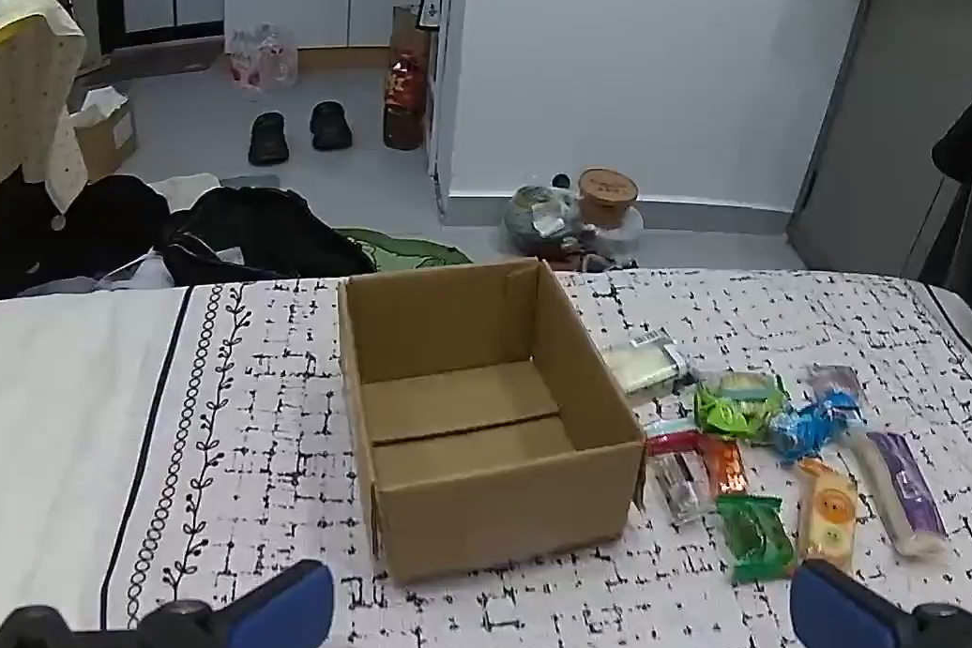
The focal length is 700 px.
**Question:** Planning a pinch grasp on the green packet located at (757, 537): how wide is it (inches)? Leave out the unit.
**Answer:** 1.7

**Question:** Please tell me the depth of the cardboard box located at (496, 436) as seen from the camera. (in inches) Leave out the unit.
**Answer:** 19.9

